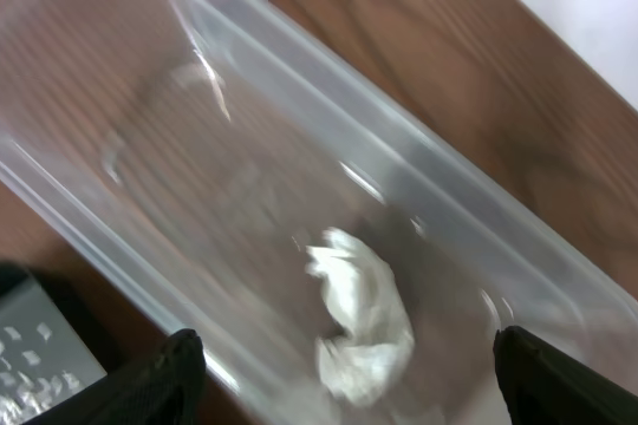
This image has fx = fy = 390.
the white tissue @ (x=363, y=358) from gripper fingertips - 158 mm
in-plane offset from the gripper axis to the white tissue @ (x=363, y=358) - right: 11 mm, down: 116 mm
